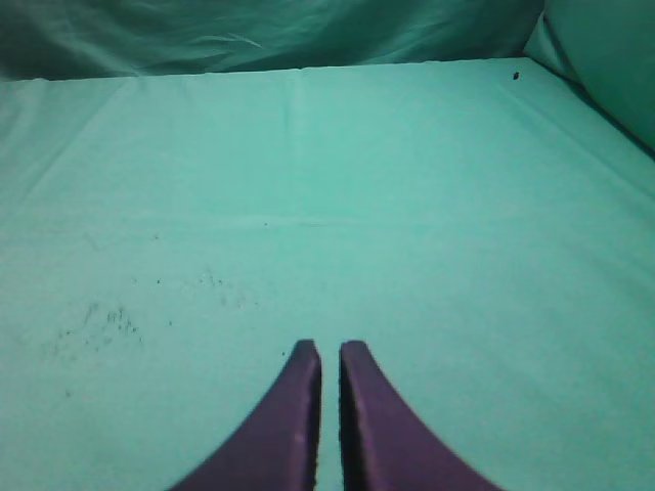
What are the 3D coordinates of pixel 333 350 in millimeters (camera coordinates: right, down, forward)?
(2, 72, 296)

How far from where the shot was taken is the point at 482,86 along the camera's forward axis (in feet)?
1.955

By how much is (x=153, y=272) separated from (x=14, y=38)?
0.532 m

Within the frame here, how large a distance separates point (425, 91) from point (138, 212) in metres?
0.356

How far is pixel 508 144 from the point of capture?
48.4cm

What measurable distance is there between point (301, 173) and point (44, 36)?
475 mm

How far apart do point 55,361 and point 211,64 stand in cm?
51.3

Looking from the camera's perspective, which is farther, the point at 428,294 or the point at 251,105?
the point at 251,105

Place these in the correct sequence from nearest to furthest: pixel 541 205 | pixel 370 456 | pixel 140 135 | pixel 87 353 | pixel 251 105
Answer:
pixel 370 456 < pixel 87 353 < pixel 541 205 < pixel 140 135 < pixel 251 105

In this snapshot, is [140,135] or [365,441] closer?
[365,441]

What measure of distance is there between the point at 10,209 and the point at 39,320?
158 millimetres

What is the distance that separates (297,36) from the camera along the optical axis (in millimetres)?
683

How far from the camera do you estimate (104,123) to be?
1.855 feet

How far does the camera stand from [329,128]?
1.741 ft

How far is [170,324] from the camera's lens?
0.318 m

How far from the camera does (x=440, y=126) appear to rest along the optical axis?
523 mm

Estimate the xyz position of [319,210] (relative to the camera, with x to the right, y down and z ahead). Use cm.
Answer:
(-0.8, -1.4, 41.2)

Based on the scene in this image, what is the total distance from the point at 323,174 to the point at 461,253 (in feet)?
0.506

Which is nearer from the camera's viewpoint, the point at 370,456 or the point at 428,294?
the point at 370,456

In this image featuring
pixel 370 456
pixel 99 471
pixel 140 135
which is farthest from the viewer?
pixel 140 135

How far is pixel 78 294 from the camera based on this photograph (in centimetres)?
34.6

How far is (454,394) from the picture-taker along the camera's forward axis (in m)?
0.269

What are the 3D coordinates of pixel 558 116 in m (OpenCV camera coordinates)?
(0.236, -0.115, 0.523)
